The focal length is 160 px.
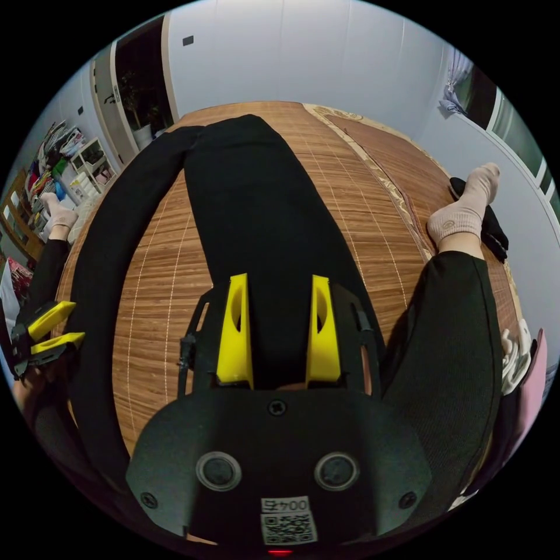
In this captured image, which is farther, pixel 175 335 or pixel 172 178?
pixel 172 178

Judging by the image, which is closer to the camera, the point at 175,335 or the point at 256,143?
the point at 175,335

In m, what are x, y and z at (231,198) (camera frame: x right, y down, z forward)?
(-0.097, -0.165, 0.279)

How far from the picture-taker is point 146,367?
0.170 m

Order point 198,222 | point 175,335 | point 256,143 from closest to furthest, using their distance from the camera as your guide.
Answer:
point 175,335, point 198,222, point 256,143

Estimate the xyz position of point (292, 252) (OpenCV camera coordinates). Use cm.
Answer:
(1.5, -4.7, 23.8)

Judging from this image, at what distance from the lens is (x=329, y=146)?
418 millimetres

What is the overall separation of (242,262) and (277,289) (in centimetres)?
6.5

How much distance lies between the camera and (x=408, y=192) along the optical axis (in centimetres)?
35.6

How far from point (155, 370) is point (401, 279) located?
41.1 cm

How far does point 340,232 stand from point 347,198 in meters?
0.111

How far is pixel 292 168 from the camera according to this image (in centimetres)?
32.1

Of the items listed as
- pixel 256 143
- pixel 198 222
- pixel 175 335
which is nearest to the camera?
pixel 175 335

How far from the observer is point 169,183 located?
306 mm

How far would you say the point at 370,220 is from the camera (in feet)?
0.939

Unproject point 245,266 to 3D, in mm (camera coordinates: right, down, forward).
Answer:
(-53, -25, 228)

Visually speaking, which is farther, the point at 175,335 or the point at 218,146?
the point at 218,146

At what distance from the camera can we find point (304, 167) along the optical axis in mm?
343

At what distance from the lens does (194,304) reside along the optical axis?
210mm

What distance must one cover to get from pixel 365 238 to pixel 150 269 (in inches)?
15.14

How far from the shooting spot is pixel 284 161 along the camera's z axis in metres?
0.333

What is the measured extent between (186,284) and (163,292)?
4.3 cm

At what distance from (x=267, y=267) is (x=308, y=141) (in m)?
0.510
